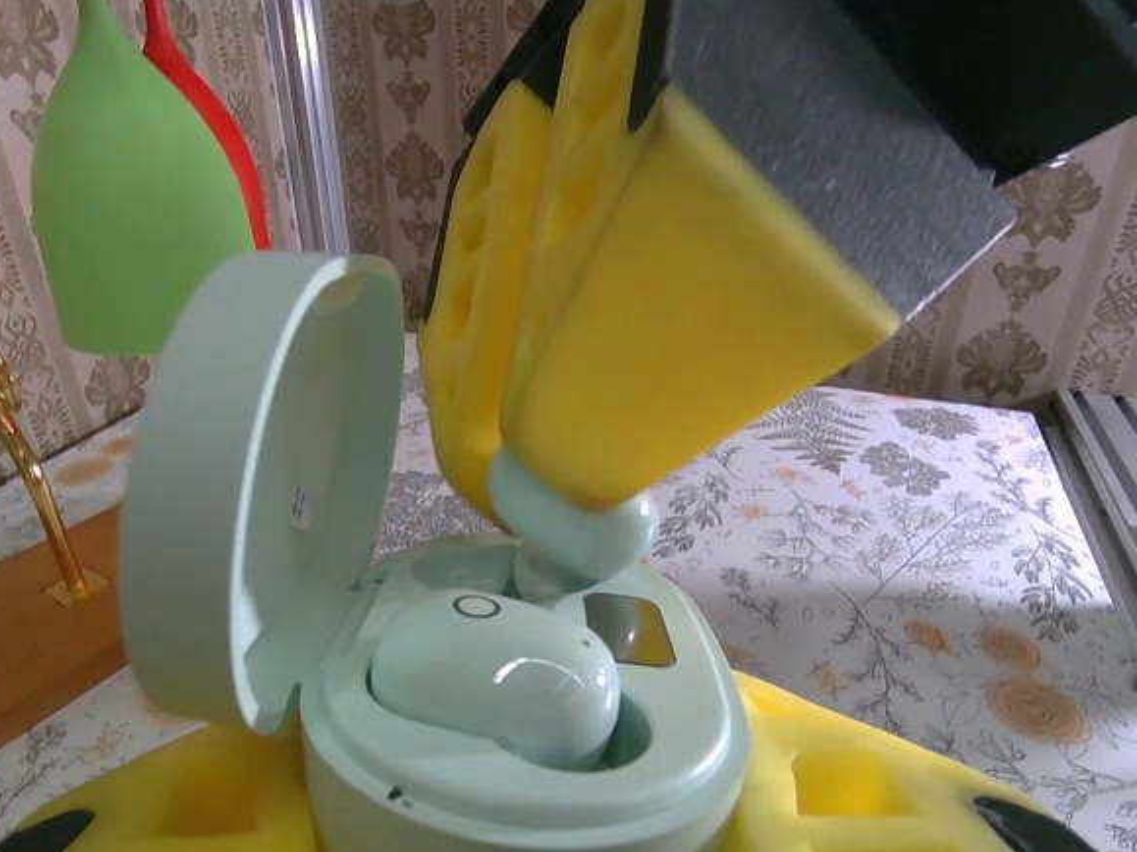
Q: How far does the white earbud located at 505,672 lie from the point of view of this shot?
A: about 6.0 cm
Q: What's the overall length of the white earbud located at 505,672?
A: about 2.1 cm
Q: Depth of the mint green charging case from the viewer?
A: about 7.2 cm
